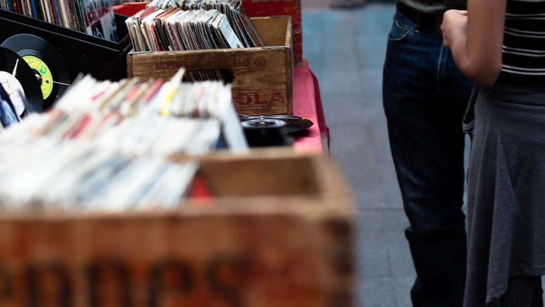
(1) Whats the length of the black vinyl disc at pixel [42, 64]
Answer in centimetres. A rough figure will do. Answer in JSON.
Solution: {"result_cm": 19}
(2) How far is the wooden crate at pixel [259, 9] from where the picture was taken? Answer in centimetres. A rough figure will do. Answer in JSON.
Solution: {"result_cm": 330}
